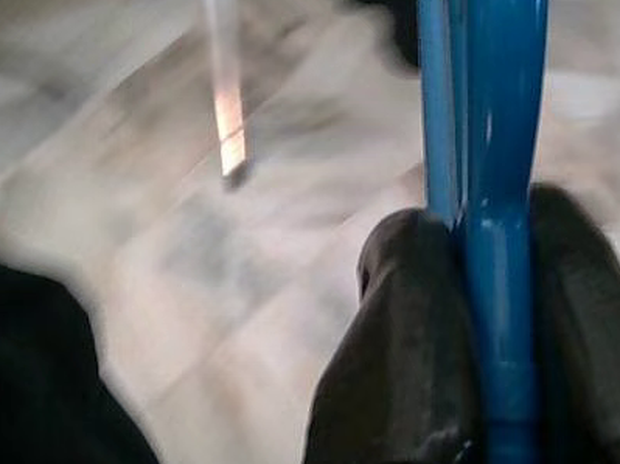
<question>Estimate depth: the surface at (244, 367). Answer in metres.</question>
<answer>0.867</answer>
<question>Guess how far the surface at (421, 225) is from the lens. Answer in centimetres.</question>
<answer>8.2</answer>
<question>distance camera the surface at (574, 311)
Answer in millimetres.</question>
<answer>62</answer>
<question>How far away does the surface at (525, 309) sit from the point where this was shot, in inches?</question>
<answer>2.7</answer>
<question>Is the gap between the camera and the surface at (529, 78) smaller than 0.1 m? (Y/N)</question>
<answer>Y</answer>
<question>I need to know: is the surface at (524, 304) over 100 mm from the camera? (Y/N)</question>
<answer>N</answer>
